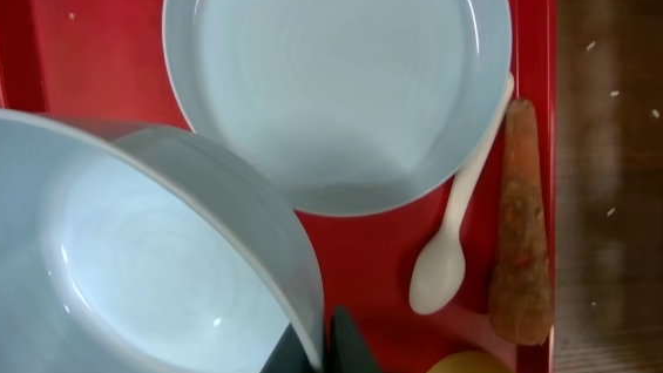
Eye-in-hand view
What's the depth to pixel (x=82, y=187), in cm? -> 11.2 centimetres.
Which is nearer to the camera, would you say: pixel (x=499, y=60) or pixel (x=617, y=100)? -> Pixel (x=499, y=60).
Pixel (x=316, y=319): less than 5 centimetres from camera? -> No.
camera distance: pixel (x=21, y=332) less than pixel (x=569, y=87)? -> Yes.
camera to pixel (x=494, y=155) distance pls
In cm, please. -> 23.8 centimetres.
